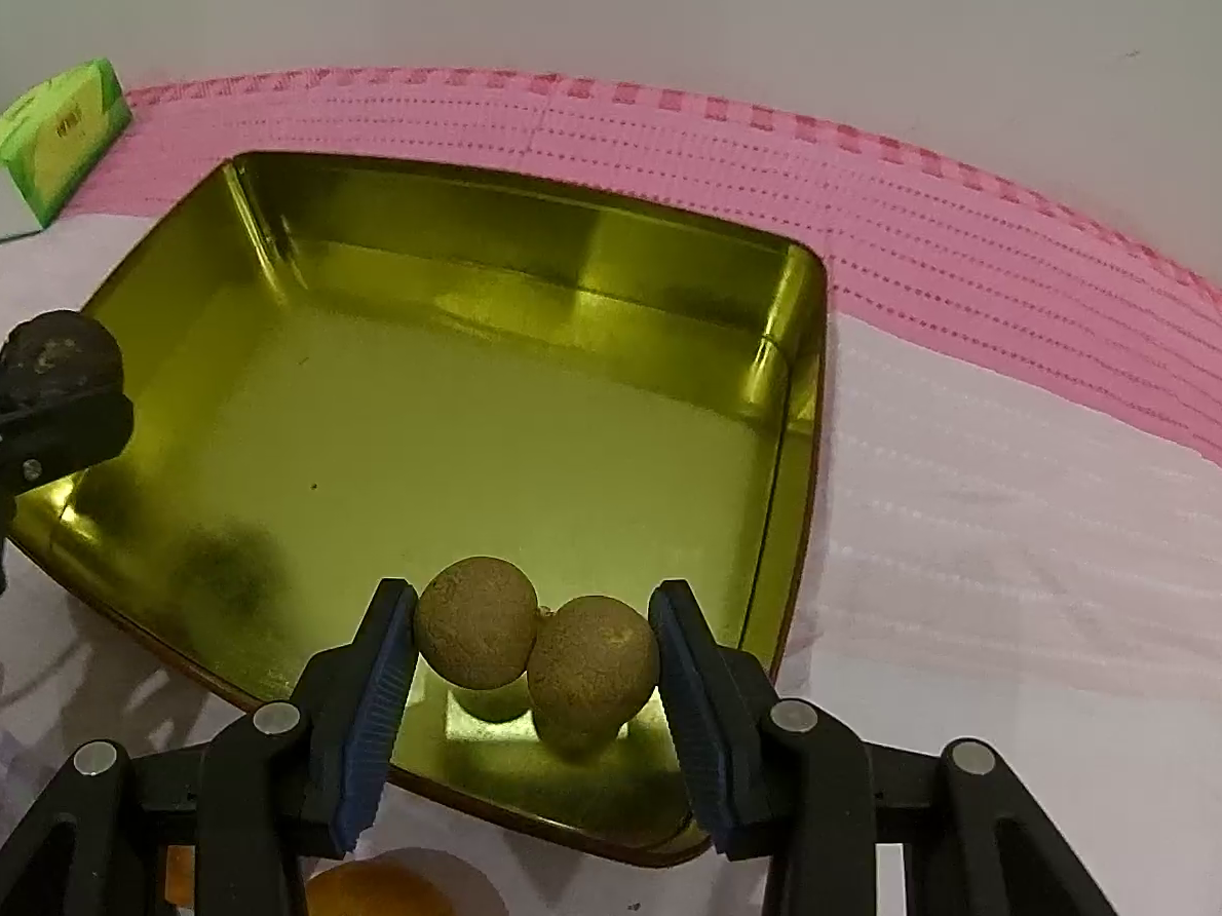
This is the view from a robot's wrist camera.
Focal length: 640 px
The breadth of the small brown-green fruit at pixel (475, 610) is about 0.02 meters.
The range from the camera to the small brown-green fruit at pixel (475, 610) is 0.11 meters.
